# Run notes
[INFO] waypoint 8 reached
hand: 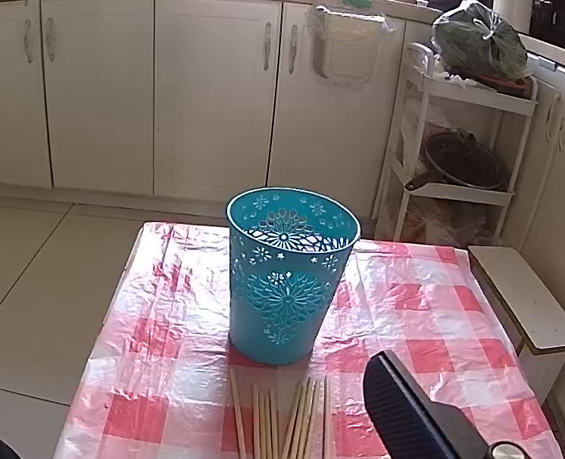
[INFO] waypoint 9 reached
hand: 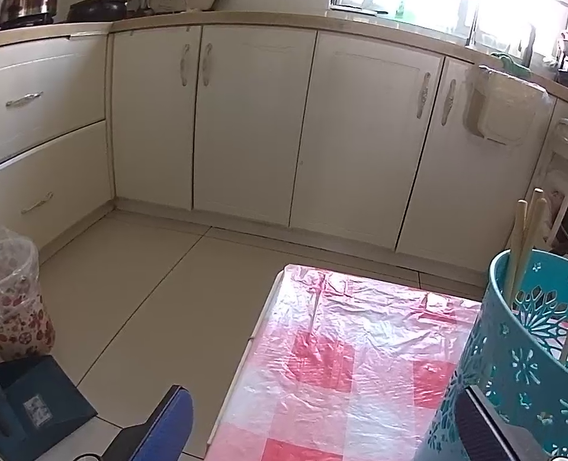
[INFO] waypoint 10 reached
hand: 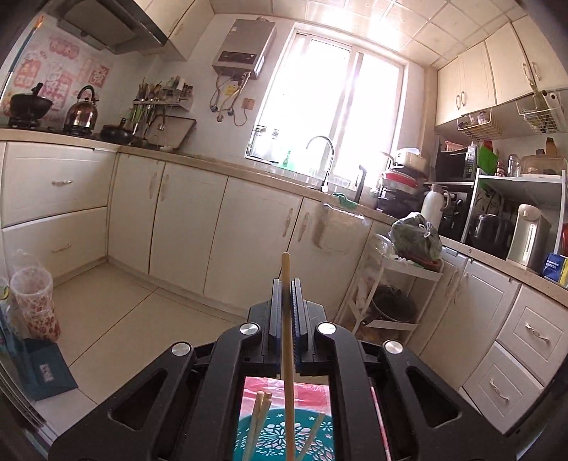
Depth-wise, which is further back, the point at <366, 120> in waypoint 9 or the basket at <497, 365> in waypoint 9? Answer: It's the point at <366, 120> in waypoint 9.
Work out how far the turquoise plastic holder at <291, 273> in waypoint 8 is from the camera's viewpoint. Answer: Looks like 428 mm.
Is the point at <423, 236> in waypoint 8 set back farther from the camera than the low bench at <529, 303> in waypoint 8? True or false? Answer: True.
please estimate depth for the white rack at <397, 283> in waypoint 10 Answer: It's 1040 mm away.
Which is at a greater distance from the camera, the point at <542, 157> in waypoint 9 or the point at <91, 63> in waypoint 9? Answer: I'd go with the point at <91, 63> in waypoint 9.
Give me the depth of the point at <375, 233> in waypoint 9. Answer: About 1198 mm from the camera.
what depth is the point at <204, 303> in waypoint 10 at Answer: Approximately 1150 mm.
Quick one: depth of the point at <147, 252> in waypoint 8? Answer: I'd estimate 633 mm.
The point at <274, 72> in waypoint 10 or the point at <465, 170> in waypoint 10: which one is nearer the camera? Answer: The point at <465, 170> in waypoint 10, I think.
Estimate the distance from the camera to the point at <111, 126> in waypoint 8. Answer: The camera is 1395 mm from the point at <111, 126> in waypoint 8.
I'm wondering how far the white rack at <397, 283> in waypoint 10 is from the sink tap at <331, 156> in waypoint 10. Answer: They're about 955 mm apart.
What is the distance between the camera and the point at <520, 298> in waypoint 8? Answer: About 975 mm from the camera.
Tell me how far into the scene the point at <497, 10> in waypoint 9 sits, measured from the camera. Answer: It's 1211 mm away.
